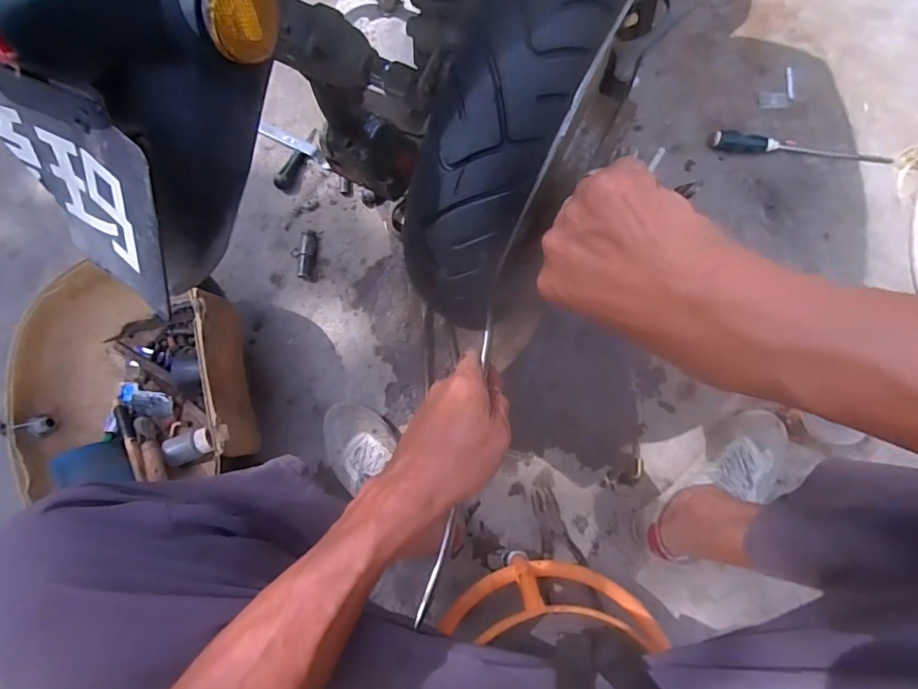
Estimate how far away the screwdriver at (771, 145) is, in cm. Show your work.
Opposite edges: (708, 141), (893, 158)
Actual span parallel to the image plane ≈ 30.1 cm
Span in the image = √((893 - 708)² + (158 - 141)²) = 186 px
Focal length ≈ 500 px
Depth = focal length × actual span / span in the image = 500 × 30.1 / 186 = 80.9 cm
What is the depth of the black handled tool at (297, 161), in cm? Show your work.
Opposite edges: (316, 130), (279, 190)
Actual span parallel to the image plane ≈ 11.9 cm
Span in the image = √((316 - 279)² + (190 - 130)²) = 70 px
Depth = focal length × actual span / span in the image = 500 × 11.9 / 70 = 85.0 cm
